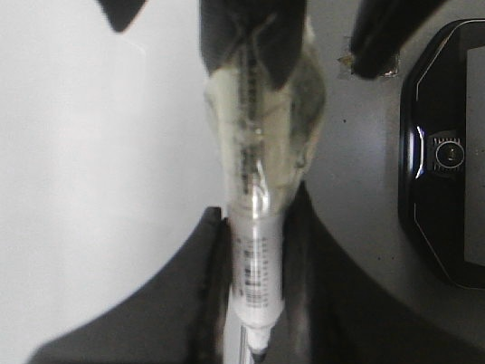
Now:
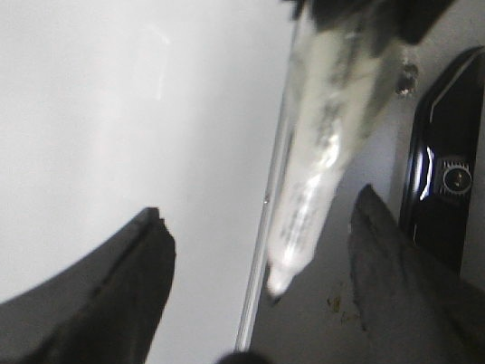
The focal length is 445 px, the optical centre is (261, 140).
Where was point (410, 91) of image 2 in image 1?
[394, 72]
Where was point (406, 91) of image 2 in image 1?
[390, 72]
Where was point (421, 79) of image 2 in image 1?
[403, 58]
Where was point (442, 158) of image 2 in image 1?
[433, 135]
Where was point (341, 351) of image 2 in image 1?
hidden
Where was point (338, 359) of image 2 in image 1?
hidden
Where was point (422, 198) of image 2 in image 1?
[417, 177]
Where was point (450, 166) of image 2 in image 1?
[441, 142]
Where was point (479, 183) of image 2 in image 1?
[472, 155]
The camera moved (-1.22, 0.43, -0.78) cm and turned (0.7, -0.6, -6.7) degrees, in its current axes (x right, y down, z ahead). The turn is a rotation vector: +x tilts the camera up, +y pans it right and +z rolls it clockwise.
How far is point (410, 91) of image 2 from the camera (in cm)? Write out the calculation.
Same point in image 1: (394, 72)
Lens distortion: small
With the camera's turn undone = (394, 72) rotated by (-0.7, 0.6, 6.7) degrees = (406, 94)
Parallax in x = 406 - 410 = -4 px, too small to triangulate
Depth ≈ 95.3 cm
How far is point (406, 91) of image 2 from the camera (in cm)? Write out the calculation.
Same point in image 1: (390, 72)
Lens distortion: small
With the camera's turn undone = (390, 72) rotated by (-0.7, 0.6, 6.7) degrees = (402, 93)
Parallax in x = 402 - 406 = -4 px, too small to triangulate
Depth ≈ 95.5 cm
